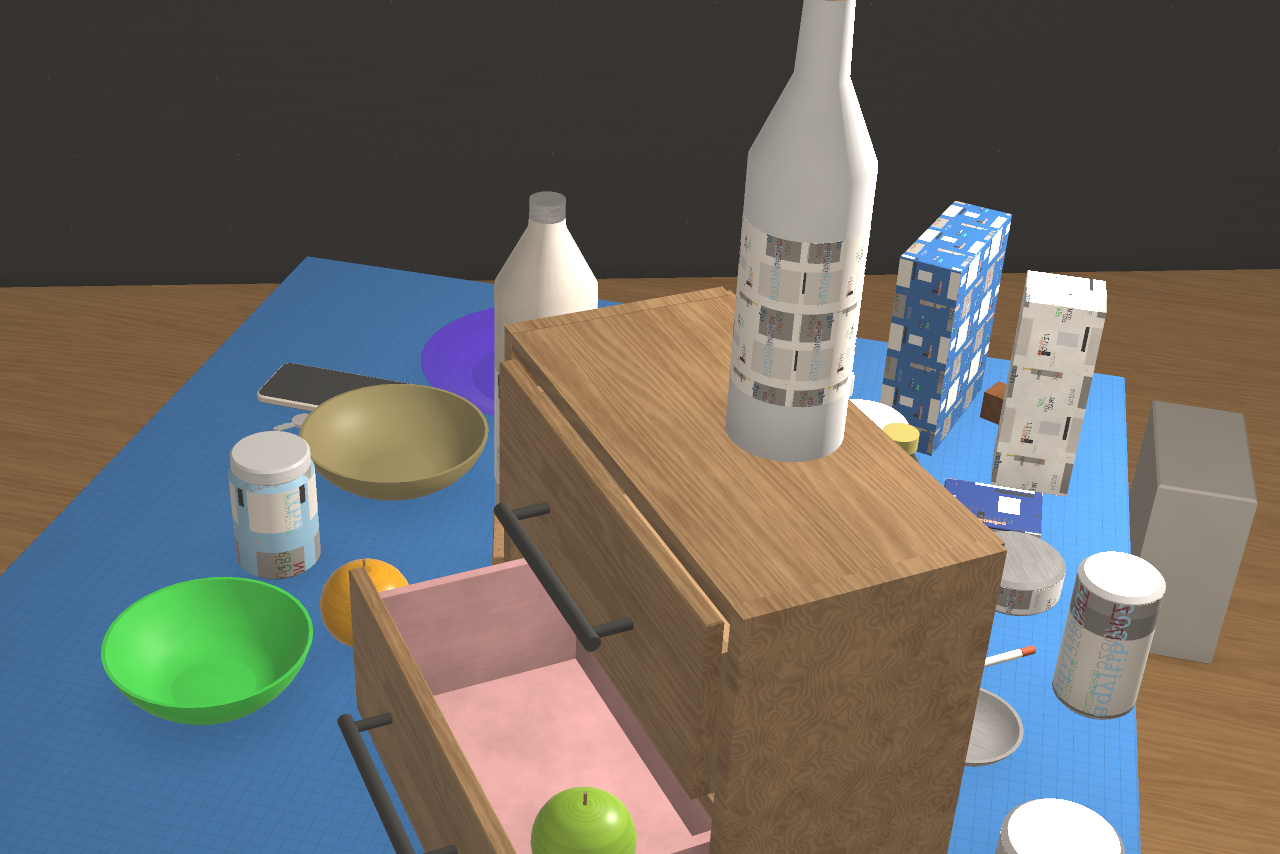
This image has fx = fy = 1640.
need distance the jar at (274,505) to the box at (944,319)
I need it in metres. -> 0.64
How much is the distance from the bowl at (207,649) to the can at (1029,575)? I need it in metres. -> 0.69
What's the camera's distance to the can at (1029,575)? I need it in metres. -> 1.40
For the log: distance between the point at (719,375) and the point at (1003,217)? I need it in metres. -> 0.62
How much more distant than the point at (807,651) is the box at (944,319)? I need it in metres. -> 0.62
